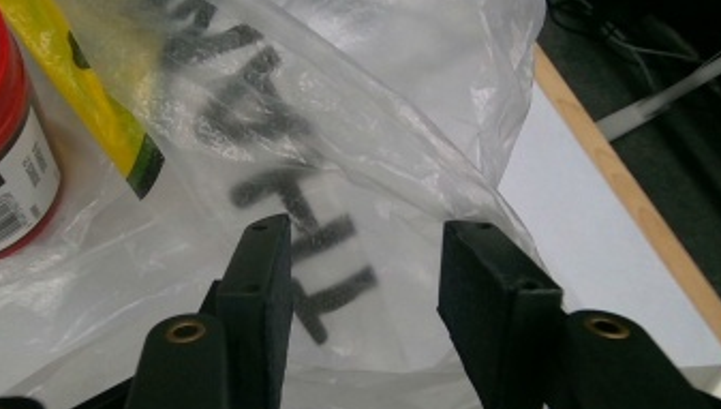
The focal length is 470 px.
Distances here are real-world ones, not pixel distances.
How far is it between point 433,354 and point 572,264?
10.2 cm

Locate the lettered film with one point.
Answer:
(304, 176)

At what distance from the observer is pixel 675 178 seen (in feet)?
4.886

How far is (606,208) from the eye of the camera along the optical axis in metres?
0.278

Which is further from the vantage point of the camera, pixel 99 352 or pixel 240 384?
pixel 99 352

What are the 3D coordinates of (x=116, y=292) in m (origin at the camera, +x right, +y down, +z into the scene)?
(-0.085, 0.031, 0.156)

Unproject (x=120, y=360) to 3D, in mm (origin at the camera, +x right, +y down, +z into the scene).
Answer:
(-81, 53, 149)

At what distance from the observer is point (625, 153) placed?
1437 mm

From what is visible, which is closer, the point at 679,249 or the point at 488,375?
the point at 488,375

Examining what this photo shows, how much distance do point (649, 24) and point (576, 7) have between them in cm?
27.9

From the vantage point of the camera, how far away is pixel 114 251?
0.160 meters

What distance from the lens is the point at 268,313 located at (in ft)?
0.234

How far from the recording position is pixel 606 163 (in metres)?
0.322

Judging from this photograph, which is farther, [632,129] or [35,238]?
[632,129]

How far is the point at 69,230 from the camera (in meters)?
0.157

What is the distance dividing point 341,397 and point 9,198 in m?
0.131

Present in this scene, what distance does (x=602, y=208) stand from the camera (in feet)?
0.906

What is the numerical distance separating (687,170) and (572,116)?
1.496 m
